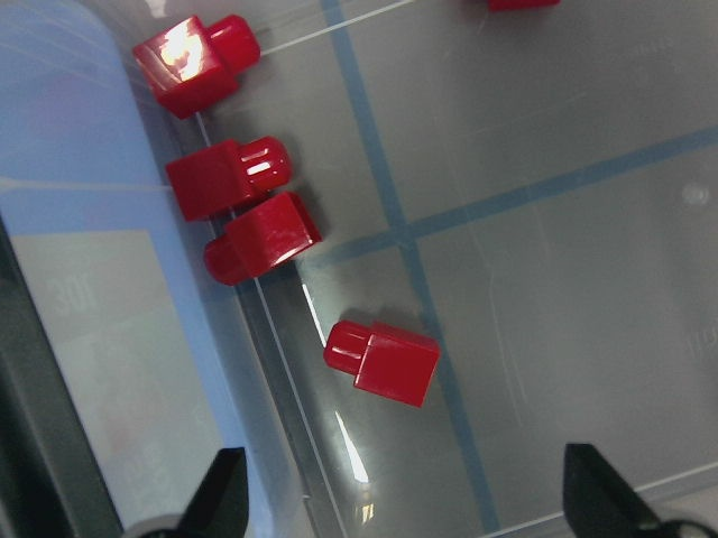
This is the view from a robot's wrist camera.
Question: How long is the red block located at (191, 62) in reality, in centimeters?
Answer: about 5.7cm

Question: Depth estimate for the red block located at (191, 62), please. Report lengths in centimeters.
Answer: about 25.6cm

